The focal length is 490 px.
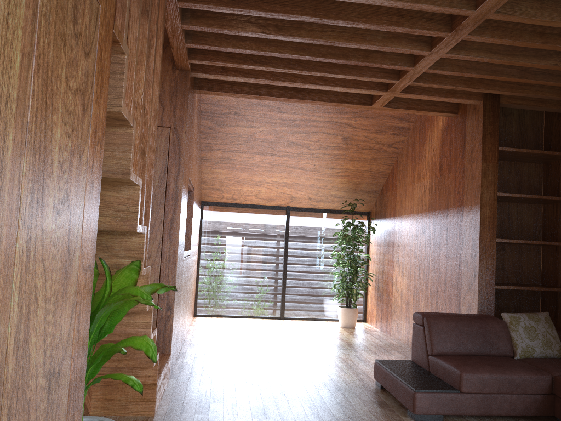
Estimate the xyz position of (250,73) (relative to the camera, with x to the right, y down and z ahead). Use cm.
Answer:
(-30, -109, 378)

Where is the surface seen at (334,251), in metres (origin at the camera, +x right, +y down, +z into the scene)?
(0.62, 0.52, 6.52)

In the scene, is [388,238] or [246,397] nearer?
[246,397]

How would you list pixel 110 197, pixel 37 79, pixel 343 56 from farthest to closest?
pixel 343 56 > pixel 110 197 > pixel 37 79

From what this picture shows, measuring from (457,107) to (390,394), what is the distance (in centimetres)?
261

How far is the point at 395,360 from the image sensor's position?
370cm

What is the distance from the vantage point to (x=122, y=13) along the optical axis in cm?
159

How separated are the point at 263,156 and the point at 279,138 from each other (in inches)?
14.3

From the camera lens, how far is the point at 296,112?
5308 millimetres

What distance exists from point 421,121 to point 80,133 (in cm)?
469

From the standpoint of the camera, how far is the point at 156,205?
3.60 m

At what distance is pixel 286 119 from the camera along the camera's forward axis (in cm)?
540

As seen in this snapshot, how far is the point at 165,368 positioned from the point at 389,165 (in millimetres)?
3897

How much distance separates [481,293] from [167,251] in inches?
98.2

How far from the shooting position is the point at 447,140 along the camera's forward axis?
15.1 feet

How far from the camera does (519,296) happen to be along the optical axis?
4397 mm

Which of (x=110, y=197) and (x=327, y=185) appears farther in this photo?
(x=327, y=185)

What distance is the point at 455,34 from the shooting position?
2841 millimetres

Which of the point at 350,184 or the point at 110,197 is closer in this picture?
the point at 110,197

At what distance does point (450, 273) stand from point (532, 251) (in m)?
0.79

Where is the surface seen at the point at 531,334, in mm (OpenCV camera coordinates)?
(1753, 874, 3501)

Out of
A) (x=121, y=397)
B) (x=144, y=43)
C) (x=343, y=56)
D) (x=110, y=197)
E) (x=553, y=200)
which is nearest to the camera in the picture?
(x=110, y=197)

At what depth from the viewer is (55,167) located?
0.93 meters
